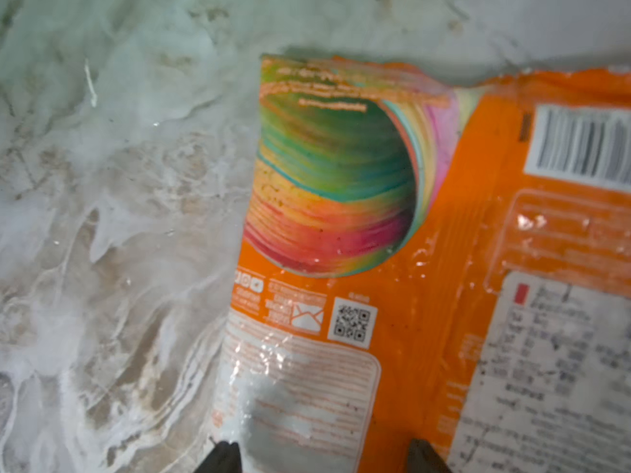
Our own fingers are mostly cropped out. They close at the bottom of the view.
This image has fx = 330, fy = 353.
Cam-frame TCP up/down to face the end orange bag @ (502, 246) = up
lateral correction for the end orange bag = right
